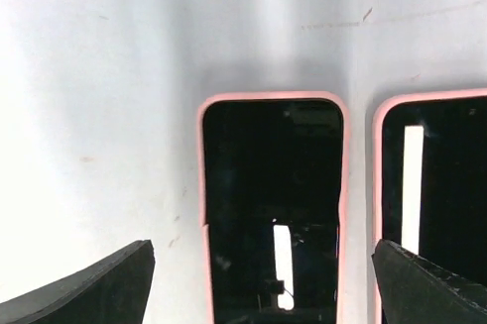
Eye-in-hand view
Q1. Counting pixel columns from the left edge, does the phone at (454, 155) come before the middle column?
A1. no

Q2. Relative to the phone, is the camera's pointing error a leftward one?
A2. yes

